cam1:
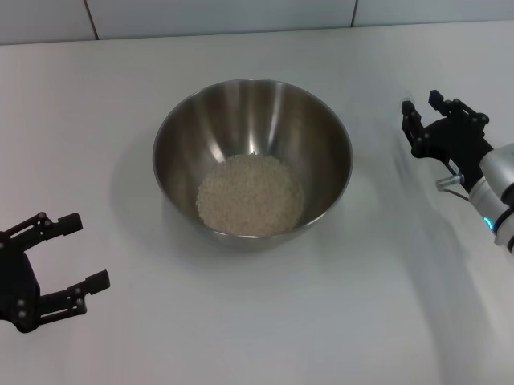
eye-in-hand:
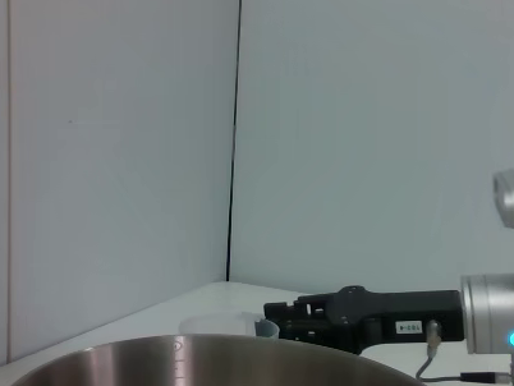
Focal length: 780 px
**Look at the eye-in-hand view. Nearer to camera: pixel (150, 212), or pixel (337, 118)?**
Pixel (150, 212).

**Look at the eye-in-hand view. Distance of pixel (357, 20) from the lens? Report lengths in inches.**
The depth is 38.4 inches.

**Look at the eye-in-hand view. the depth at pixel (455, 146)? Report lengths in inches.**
About 36.5 inches from the camera.

